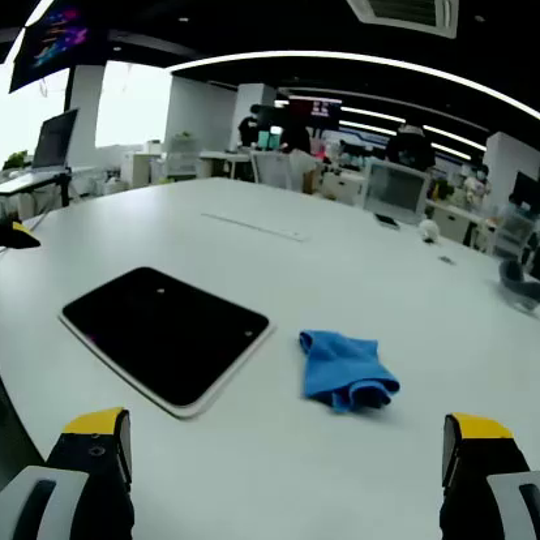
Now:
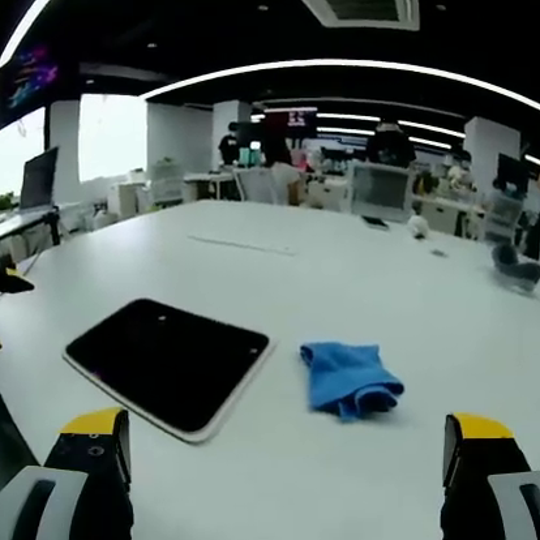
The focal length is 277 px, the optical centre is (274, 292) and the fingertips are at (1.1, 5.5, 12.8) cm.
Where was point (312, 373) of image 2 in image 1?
[309, 361]
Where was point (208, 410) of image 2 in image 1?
[200, 385]
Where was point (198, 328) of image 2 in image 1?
[197, 302]
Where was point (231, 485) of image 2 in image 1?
[216, 466]
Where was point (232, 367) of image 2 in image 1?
[228, 345]
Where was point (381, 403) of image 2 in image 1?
[375, 399]
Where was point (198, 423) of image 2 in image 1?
[189, 398]
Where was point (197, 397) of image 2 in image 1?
[190, 371]
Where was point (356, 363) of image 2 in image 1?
[353, 356]
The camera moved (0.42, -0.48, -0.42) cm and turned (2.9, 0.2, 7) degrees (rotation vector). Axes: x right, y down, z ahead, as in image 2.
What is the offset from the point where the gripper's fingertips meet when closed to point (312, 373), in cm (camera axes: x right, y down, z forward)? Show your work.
Match in image 1: (309, 361)
Lens distortion: small
Without the rotation = (309, 361) rotated by (-2.9, -0.2, -7) degrees = (318, 371)
Parallax in x = 318 - 312 = 6 px, too small to triangulate
Depth by eye ≈ 26.5 cm
Right of the camera ≈ 3.8 cm
Down from the camera ≈ 8.0 cm
From the fingertips = (right, down, depth) - fingertips = (3.8, 8.0, 26.5) - (1.1, 5.5, 12.8) = (2.7, 2.5, 13.7) cm
Between the fingers? no
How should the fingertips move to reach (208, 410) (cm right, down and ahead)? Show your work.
Match in image 1: (200, 385)
Lens distortion: too large to triangulate
Depth by eye ≈ 22.4 cm
Right of the camera ≈ -5.9 cm
Down from the camera ≈ 10.4 cm
From the fingertips = (right, down, depth) - fingertips = (-5.9, 10.4, 22.4) - (1.1, 5.5, 12.8) = (-7.0, 4.9, 9.6) cm
Between the fingers? no
